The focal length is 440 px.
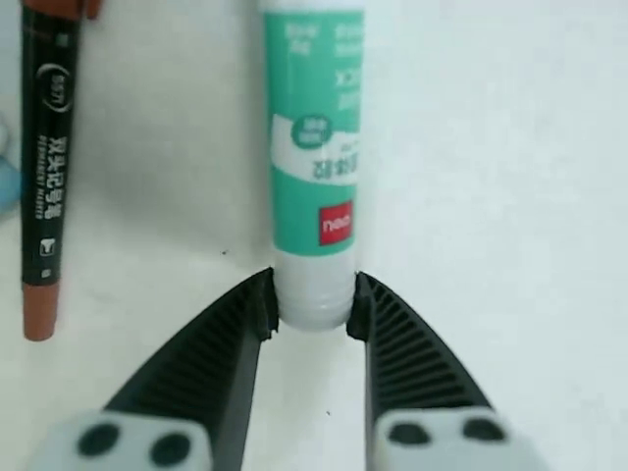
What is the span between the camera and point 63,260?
0.472 ft

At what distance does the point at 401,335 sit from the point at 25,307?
12.1cm

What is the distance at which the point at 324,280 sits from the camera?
0.119 m

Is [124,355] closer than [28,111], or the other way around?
[28,111]

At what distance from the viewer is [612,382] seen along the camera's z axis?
0.574 feet

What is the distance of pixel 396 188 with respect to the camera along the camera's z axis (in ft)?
0.461

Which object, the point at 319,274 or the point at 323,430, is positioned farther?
the point at 323,430

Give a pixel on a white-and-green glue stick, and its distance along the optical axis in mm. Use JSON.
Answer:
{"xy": [314, 147], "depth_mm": 102}

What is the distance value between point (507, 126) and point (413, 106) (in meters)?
0.028

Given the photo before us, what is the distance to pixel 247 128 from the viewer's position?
11.9 centimetres

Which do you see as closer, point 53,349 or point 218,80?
point 218,80

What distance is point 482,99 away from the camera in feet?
0.416

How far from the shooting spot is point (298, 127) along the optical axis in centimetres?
10.1

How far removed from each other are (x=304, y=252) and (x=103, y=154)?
0.209 feet

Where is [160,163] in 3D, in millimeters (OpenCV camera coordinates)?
(-46, -20, 124)

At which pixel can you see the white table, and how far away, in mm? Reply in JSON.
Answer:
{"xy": [491, 147], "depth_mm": 133}

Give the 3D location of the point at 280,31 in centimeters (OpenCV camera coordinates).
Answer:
(-0.9, -4.3, 9.3)

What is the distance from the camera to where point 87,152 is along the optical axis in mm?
125

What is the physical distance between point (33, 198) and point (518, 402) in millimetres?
188
